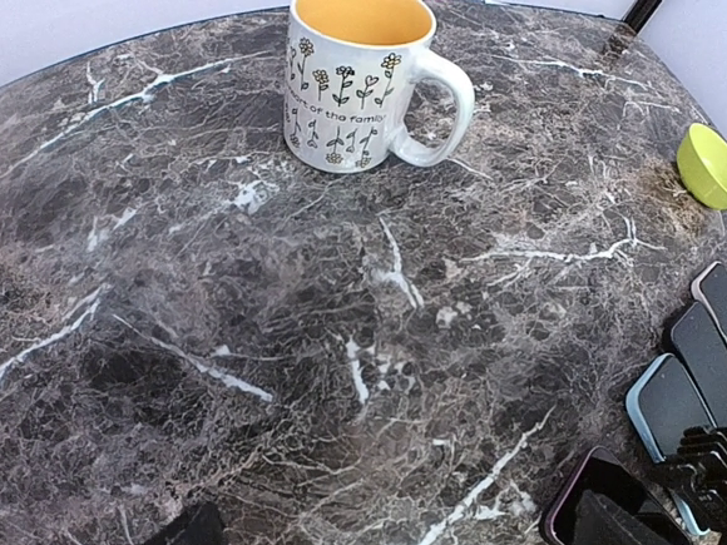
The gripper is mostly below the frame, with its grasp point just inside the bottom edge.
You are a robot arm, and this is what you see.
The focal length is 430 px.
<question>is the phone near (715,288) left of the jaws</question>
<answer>no</answer>
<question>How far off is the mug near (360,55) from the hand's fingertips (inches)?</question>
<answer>Estimated at 8.5 in.</answer>
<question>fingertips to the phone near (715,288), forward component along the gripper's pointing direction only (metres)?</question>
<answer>0.261 m from the fingertips.</answer>
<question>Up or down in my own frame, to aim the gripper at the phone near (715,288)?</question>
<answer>The gripper should go down.</answer>
